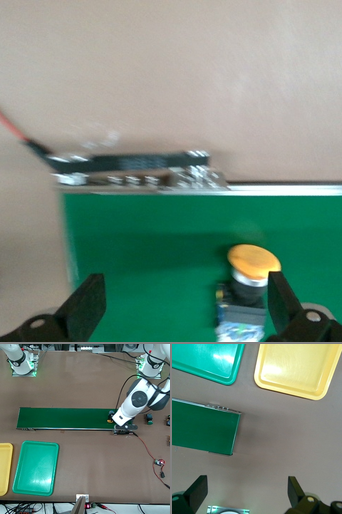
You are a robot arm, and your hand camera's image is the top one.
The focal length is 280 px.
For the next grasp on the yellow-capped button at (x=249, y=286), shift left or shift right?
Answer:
Right.
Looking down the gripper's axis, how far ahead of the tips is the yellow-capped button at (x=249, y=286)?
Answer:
Around 0.054 m.
